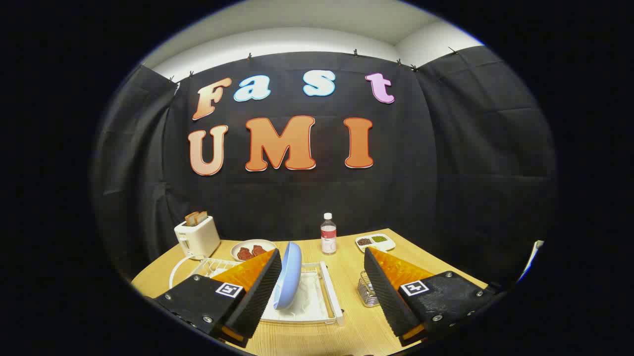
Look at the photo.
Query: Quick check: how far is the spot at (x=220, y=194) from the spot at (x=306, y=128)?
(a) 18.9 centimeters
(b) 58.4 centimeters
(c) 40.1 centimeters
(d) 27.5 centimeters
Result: b
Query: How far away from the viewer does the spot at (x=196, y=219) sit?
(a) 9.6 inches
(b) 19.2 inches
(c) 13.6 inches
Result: b
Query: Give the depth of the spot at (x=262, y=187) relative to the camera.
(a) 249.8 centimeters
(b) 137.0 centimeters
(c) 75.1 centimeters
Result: c
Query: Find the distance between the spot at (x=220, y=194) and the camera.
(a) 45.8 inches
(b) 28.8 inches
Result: b
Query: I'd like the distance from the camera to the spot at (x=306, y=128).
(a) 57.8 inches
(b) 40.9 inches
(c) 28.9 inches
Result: c
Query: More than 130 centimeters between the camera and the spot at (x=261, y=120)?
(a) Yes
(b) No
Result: b
